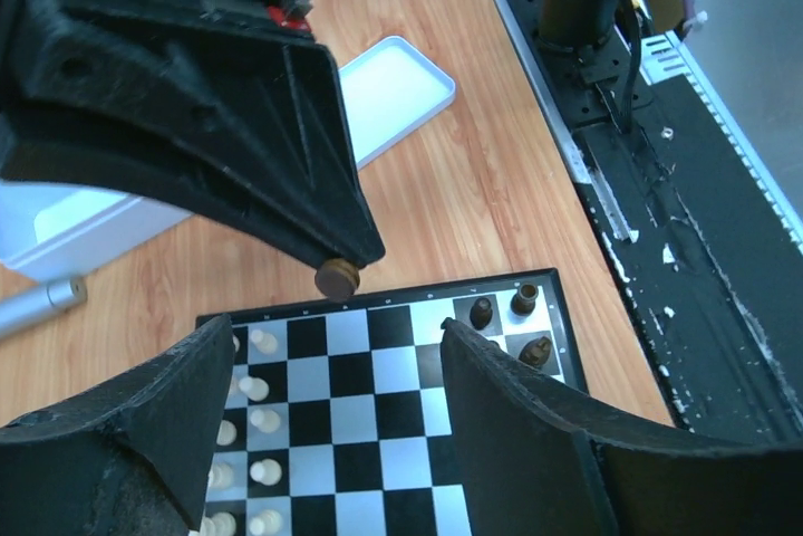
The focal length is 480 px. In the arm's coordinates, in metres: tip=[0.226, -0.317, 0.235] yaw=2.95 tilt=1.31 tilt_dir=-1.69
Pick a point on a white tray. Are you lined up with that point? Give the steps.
White tray: pixel (108, 217)
Where the gripper would land if lowered vertically: (415, 415)
Error right in the image ~ -0.244 m
Error up in the image ~ 0.162 m
Image right, in the arm's axes = (cos(yaw), sin(yaw)) = (cos(2.95), sin(2.95)) = (-0.982, 0.190)
Image up, in the arm's axes = (-sin(yaw), cos(yaw)) = (-0.190, -0.982)
Move = error right * image right + error up * image up = -0.244 * (-0.982, 0.190) + 0.162 * (-0.190, -0.982) = (0.209, -0.205) m
Goal = tip + move = (0.226, -0.317) + (0.209, -0.205) = (0.435, -0.522) m
Distance to move = sqrt(0.209**2 + (-0.205)**2) = 0.293 m
Lined up (within 0.02 m)? 0.293 >= 0.02, so no
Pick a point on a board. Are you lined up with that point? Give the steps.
Board: pixel (358, 446)
Where the gripper would land if lowered vertically: (415, 415)
Error right in the image ~ -0.039 m
Error up in the image ~ -0.020 m
Image right, in the arm's axes = (cos(yaw), sin(yaw)) = (cos(2.95), sin(2.95)) = (-0.982, 0.190)
Image up, in the arm's axes = (-sin(yaw), cos(yaw)) = (-0.190, -0.982)
Move = error right * image right + error up * image up = -0.039 * (-0.982, 0.190) + (-0.020) * (-0.190, -0.982) = (0.042, 0.012) m
Goal = tip + move = (0.226, -0.317) + (0.042, 0.012) = (0.268, -0.305) m
Distance to move = sqrt(0.042**2 + 0.012**2) = 0.044 m
Lined up (within 0.02 m)? 0.044 >= 0.02, so no
